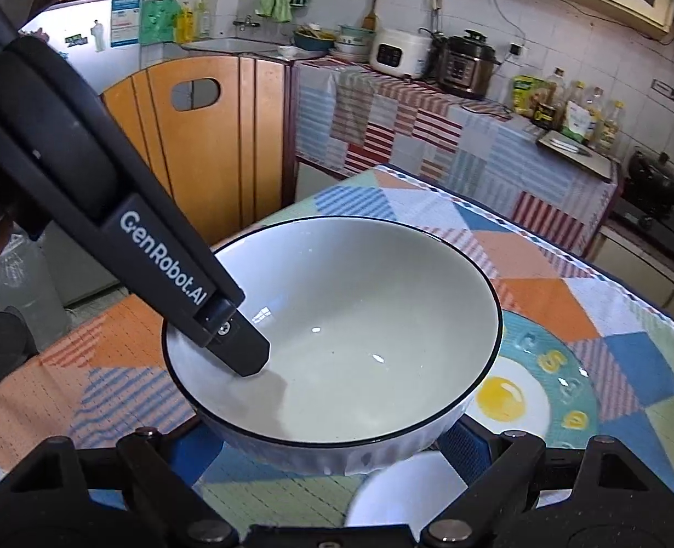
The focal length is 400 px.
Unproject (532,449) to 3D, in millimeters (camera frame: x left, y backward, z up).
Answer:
(-45, -79, -39)

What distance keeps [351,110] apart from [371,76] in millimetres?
162

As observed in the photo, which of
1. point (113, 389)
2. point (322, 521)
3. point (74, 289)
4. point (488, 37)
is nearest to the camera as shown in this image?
point (322, 521)

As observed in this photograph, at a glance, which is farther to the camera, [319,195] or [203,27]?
[203,27]

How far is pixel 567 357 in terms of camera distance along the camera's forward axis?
1.207 feet

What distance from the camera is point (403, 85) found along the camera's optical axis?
4.711 ft

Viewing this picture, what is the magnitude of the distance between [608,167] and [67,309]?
1990 millimetres

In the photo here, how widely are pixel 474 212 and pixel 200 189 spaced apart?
475 millimetres

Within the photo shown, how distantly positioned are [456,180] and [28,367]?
4.564 ft

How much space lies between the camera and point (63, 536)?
0.042 meters

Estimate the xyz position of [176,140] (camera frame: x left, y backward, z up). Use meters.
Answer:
(0.256, -0.604, 0.222)

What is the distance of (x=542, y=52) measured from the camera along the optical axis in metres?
1.339

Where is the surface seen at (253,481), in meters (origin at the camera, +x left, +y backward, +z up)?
(0.065, -0.284, -0.161)

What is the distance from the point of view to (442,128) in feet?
4.449

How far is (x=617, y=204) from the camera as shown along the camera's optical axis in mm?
1137

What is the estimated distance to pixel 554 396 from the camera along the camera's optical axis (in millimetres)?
353

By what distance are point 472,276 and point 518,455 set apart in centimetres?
7.0

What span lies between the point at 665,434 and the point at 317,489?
433 mm

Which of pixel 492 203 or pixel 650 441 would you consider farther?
pixel 492 203

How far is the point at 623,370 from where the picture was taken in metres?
0.435

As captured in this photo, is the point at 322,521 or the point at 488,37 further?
the point at 488,37

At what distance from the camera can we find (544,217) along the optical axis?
1265 mm

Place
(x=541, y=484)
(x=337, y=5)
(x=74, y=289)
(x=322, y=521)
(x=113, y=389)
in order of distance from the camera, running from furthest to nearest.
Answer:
(x=337, y=5)
(x=74, y=289)
(x=113, y=389)
(x=322, y=521)
(x=541, y=484)
